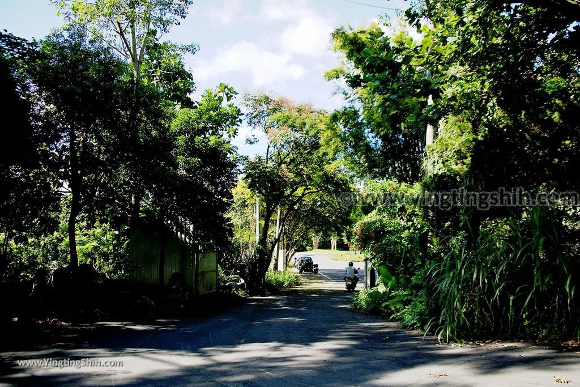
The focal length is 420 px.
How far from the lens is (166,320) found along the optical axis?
35.7ft

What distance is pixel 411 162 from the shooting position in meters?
14.2

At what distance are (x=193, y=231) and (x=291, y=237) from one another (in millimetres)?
15484

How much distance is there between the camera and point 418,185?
11.0 m

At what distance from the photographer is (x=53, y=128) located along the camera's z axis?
1013cm

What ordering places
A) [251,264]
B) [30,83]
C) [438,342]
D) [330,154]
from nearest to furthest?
[438,342]
[30,83]
[330,154]
[251,264]

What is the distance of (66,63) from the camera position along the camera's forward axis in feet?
33.6

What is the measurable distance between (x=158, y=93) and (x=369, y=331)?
885 cm

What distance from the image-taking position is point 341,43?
52.0ft

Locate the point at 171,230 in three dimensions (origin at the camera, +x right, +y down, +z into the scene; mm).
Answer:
(-4103, 1273, 14469)

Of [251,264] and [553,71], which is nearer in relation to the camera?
[553,71]

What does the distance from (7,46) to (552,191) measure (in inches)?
458

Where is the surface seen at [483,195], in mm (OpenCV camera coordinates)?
(4274, 50, 9219)

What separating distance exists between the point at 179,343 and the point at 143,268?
775 centimetres

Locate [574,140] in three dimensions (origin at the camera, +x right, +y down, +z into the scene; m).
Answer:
(5.64, -1.05, 8.29)

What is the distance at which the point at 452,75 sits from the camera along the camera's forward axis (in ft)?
28.6

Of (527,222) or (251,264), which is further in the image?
(251,264)

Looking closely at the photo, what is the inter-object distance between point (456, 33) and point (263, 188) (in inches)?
558

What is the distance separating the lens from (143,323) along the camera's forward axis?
10188 millimetres

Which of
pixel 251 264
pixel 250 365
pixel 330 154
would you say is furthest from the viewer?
pixel 251 264

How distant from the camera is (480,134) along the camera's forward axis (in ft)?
30.2

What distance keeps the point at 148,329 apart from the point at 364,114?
9711 millimetres

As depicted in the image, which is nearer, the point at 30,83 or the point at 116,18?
the point at 30,83
